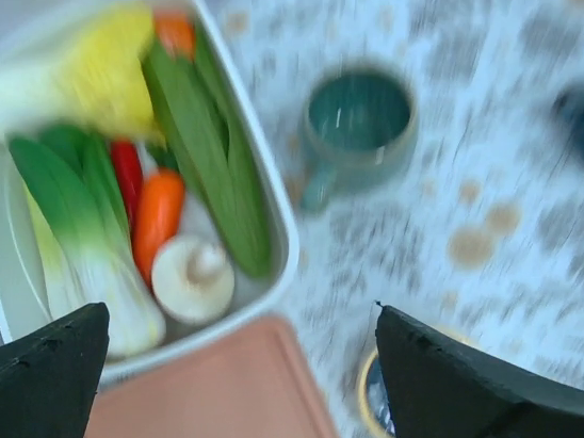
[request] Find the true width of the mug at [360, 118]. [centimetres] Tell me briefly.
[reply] The true width of the mug at [360, 118] is 9.1 centimeters.
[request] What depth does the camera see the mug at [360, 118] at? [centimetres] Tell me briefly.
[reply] Seen from the camera, the mug at [360, 118] lies at a depth of 45.5 centimeters.
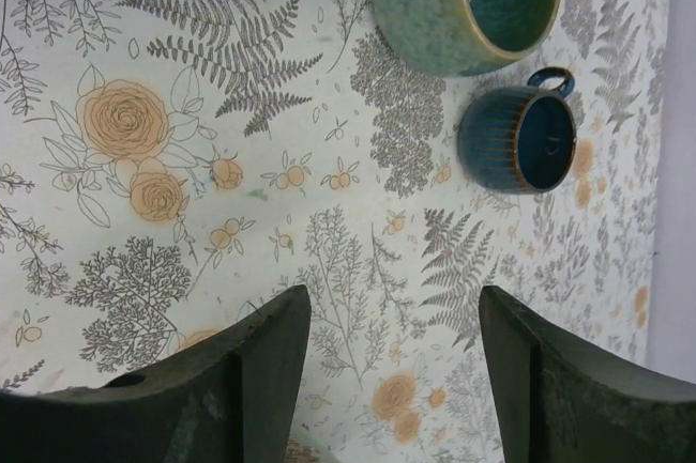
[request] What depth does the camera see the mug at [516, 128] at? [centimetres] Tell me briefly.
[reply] Seen from the camera, the mug at [516, 128] lies at a depth of 32.4 centimeters.
